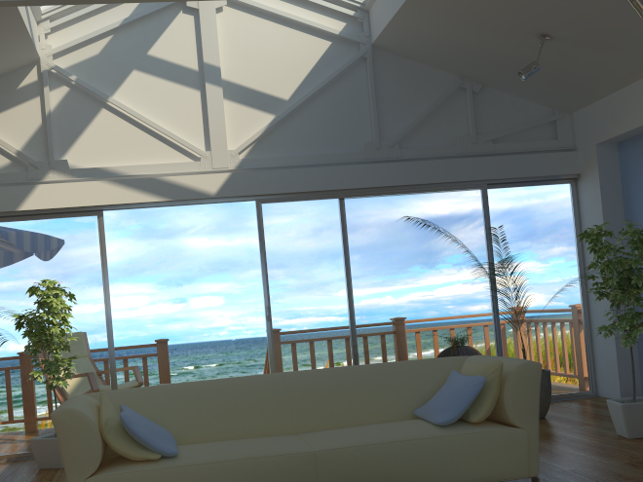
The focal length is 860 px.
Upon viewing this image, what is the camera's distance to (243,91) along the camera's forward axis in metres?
7.43

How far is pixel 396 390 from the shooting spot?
4.87 metres

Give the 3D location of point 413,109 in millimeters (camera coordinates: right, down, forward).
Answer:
(807, -1153, 7705)

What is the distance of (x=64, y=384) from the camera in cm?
622

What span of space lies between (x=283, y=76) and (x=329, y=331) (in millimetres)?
2228

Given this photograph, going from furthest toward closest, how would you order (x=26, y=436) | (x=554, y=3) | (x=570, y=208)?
1. (x=570, y=208)
2. (x=26, y=436)
3. (x=554, y=3)

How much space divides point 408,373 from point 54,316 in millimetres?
2829

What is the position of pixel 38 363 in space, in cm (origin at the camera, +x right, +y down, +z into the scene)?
(-210, 91, 629)

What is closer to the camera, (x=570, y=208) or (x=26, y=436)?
(x=26, y=436)

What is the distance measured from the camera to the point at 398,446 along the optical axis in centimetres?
418

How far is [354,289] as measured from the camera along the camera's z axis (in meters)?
7.42

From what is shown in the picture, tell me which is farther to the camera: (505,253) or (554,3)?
(505,253)

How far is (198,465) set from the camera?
3994 millimetres

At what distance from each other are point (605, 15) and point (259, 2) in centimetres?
294

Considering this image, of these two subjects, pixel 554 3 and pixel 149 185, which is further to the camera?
pixel 149 185

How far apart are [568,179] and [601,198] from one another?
1.54ft

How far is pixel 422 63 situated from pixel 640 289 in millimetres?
3119

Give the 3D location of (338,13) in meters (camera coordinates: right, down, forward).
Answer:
(0.15, -1.98, 7.66)

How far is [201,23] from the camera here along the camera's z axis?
7.35 meters

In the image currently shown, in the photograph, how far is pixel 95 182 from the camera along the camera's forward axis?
23.1ft

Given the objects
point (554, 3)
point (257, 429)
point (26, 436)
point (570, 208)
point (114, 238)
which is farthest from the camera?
point (114, 238)

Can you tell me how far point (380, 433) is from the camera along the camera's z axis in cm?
427

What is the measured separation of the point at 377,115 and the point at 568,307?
7.97ft
